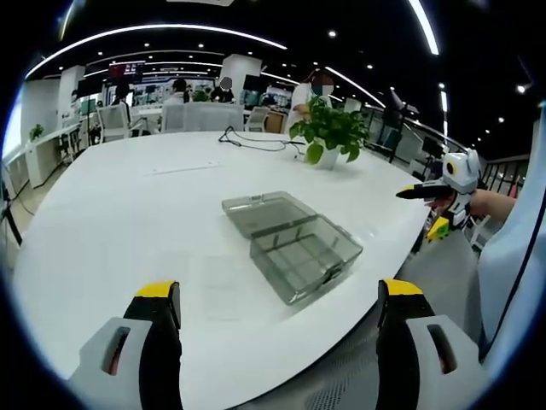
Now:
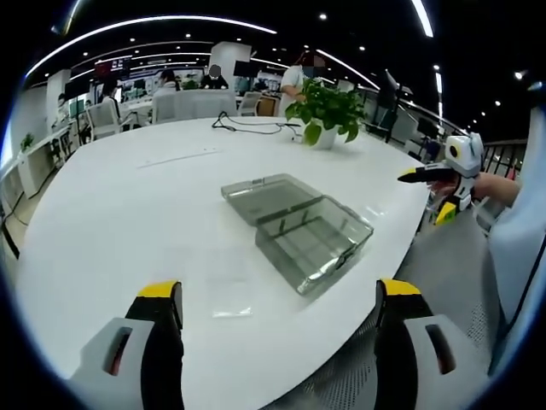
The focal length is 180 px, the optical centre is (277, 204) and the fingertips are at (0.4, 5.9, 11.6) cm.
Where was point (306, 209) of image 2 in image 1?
[300, 226]
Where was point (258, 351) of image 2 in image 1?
[244, 353]
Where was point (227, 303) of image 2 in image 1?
[220, 307]
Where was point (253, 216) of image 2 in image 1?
[249, 230]
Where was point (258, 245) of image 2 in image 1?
[252, 257]
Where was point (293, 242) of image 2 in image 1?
[286, 256]
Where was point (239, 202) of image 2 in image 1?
[237, 216]
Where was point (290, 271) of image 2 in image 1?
[279, 283]
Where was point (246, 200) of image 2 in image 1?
[243, 214]
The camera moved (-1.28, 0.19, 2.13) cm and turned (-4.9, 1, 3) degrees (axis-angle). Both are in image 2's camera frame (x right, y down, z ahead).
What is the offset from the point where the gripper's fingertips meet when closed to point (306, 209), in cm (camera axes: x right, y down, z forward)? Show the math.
Match in image 1: (300, 226)
Lens distortion: small
Without the rotation = (300, 226) rotated by (4.9, -1, -3) degrees = (297, 209)
Shift in x = 297 − 306 = -9 px, too small to triangulate
Depth by eye ≈ 31.0 cm
Right of the camera = (x − centre x) × depth ÷ focal length = (306 − 277) × 31.0 ÷ 180 = 5.0 cm
Down from the camera = (y − centre y) × depth ÷ focal length = (209 − 204) × 31.0 ÷ 180 = 0.9 cm
Offset = (right, down, depth) − fingertips = (5.0, 0.9, 31.0) − (0.4, 5.9, 11.6) = (4.6, -5.0, 19.4) cm
Between the fingers? no
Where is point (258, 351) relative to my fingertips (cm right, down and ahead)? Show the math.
Match in image 1: (244, 353)
Lens distortion: too large to triangulate
Depth by eye ≈ 14.1 cm
Right of the camera ≈ -2.0 cm
Down from the camera ≈ 15.4 cm
Offset = (right, down, depth) − fingertips = (-2.0, 15.4, 14.1) − (0.4, 5.9, 11.6) = (-2.4, 9.5, 2.5) cm
Between the fingers? no
